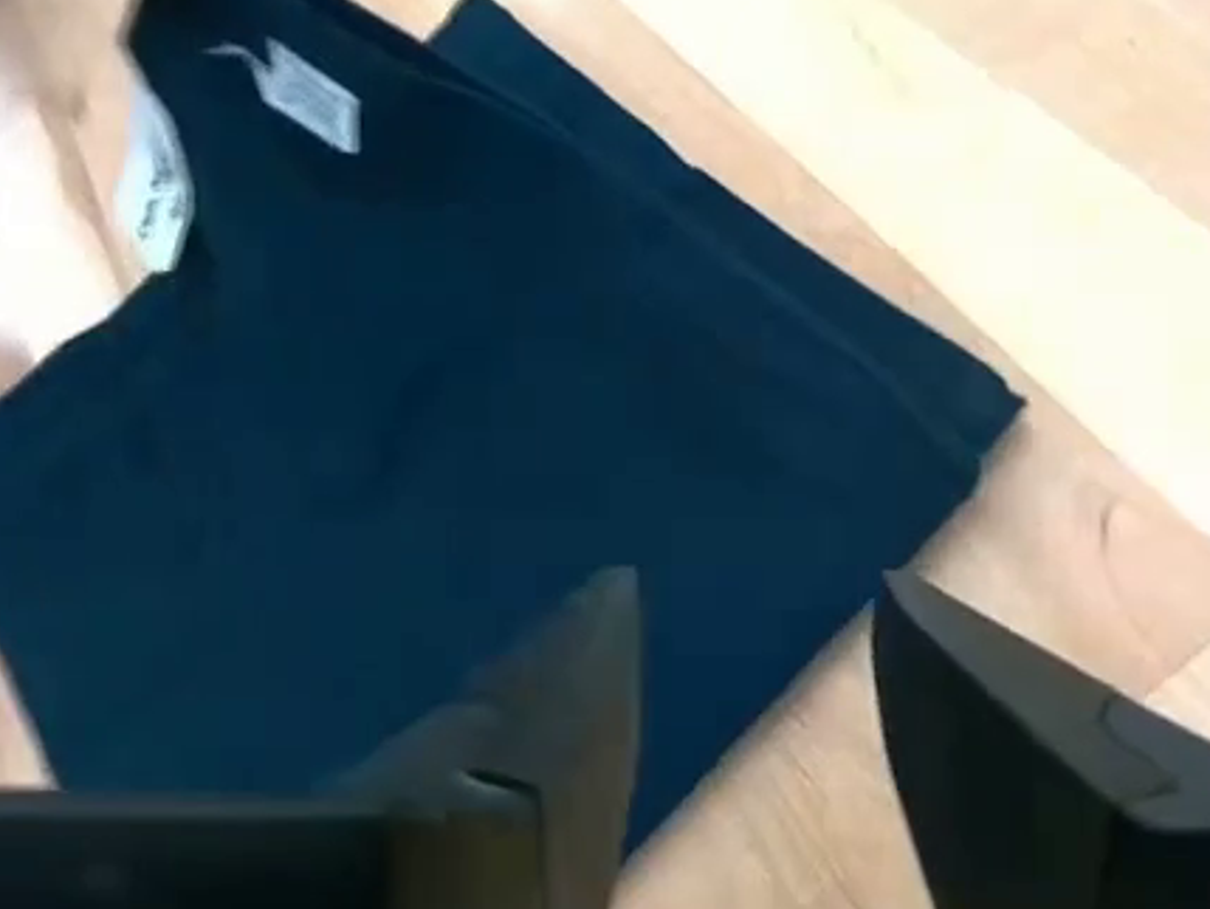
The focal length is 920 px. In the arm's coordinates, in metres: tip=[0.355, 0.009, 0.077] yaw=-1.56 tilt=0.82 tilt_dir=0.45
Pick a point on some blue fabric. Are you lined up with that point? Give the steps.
Blue fabric: at (492, 371)
Where the gripper would land if it went straight down: (912, 675)
Gap right in the image ≈ -0.102 m
Gap up in the image ≈ 0.083 m
Image right, in the arm's axes = (cos(yaw), sin(yaw)) = (cos(-1.56), sin(-1.56)) = (0.011, -1.000)
Image up, in the arm's axes = (-sin(yaw), cos(yaw)) = (1.000, 0.011)
Move = gap right * image right + gap up * image up = -0.102 * (0.011, -1.000) + 0.083 * (1.000, 0.011) = (0.082, 0.103) m
Target = tip + move = (0.355, 0.009) + (0.082, 0.103) = (0.437, 0.112) m
Distance to move = sqrt(0.082^2 + 0.103^2) = 0.132 m
Lined up (within 0.02 m)? 0.132 >= 0.02, so no
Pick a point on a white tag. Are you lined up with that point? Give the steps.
White tag: at (153, 199)
Where the gripper would land if it went straight down: (912, 675)
Gap right in the image ≈ -0.247 m
Gap up in the image ≈ 0.175 m
Image right, in the arm's axes = (cos(yaw), sin(yaw)) = (cos(-1.56), sin(-1.56)) = (0.011, -1.000)
Image up, in the arm's axes = (-sin(yaw), cos(yaw)) = (1.000, 0.011)
Move = gap right * image right + gap up * image up = -0.247 * (0.011, -1.000) + 0.175 * (1.000, 0.011) = (0.172, 0.249) m
Target = tip + move = (0.355, 0.009) + (0.172, 0.249) = (0.527, 0.258) m
Distance to move = sqrt(0.172^2 + 0.249^2) = 0.303 m
Lined up (within 0.02 m)? 0.303 >= 0.02, so no
